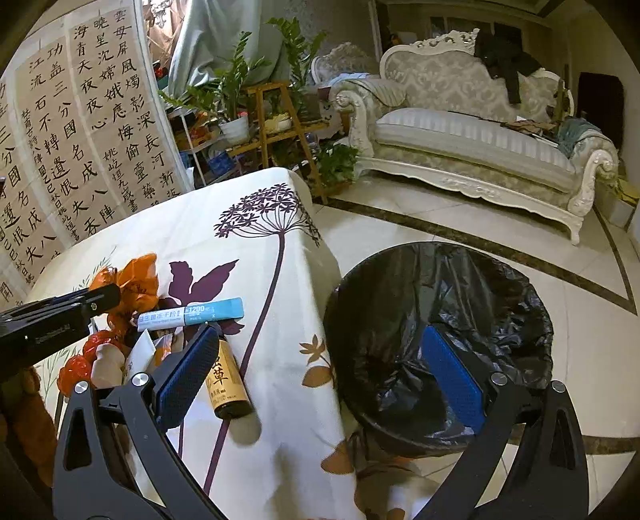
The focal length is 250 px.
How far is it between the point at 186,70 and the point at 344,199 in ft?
3.995

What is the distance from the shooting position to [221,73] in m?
0.871

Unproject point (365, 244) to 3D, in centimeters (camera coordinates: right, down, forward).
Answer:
(21.1, -6.9, 117.4)

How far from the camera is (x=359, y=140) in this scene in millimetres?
1443

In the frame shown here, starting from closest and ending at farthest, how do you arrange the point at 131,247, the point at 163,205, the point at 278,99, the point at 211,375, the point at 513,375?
the point at 211,375 → the point at 513,375 → the point at 131,247 → the point at 163,205 → the point at 278,99

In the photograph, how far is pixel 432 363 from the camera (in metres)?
0.099

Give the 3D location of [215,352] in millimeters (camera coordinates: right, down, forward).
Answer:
(-48, 43, 101)

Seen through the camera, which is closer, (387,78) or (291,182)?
(291,182)

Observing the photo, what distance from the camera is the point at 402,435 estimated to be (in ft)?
0.523

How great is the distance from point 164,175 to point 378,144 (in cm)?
122.2

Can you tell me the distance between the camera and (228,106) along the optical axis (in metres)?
1.006

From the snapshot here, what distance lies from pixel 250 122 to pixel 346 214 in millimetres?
729

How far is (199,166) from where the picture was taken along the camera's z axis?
3.950 feet

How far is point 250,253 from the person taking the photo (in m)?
0.241

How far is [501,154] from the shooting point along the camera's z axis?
95.2 cm

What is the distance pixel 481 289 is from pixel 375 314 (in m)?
0.158

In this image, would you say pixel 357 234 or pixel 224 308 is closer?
pixel 224 308
